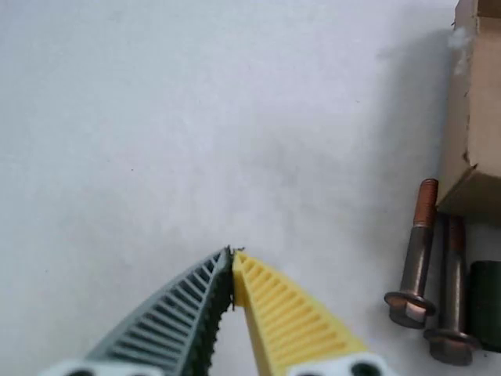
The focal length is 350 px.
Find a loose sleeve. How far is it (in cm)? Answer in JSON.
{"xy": [487, 305], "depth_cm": 14.1}
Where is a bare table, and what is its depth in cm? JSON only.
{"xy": [157, 117], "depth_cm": 23.5}
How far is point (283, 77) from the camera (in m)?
0.235
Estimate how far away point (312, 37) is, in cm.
24.8
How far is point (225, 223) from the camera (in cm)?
19.3
